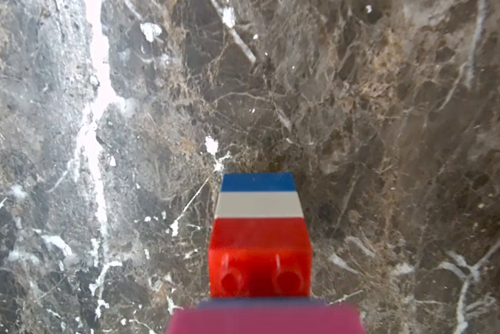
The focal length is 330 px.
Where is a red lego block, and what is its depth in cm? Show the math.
Position in the image: (261, 250)
Endpoints: (208, 258), (311, 257)
Apparent span = √((311 − 208)² + (258 − 257)²) = 103 px
Actual span ≈ 3.1 cm
Distance = focal length × actual span / apparent span = 330 × 3.1 / 103 = 9.9 cm
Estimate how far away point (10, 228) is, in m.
0.204
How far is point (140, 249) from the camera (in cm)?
21.1
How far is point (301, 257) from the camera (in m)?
0.099
